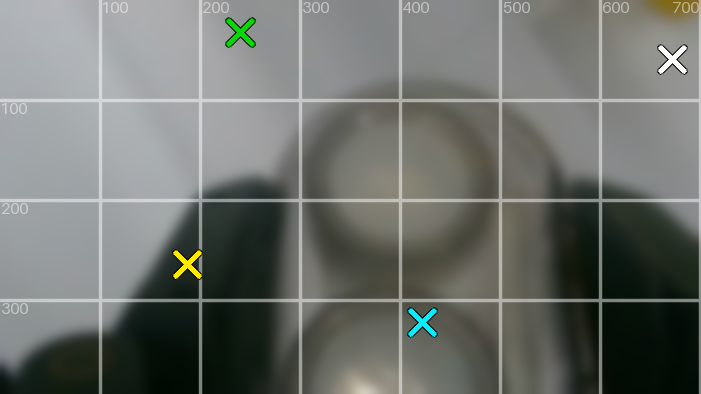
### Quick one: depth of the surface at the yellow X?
79 millimetres

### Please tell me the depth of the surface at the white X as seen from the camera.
306 millimetres

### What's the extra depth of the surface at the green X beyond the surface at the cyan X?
229 millimetres

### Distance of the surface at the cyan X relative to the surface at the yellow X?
26 millimetres

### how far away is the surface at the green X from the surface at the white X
180 millimetres

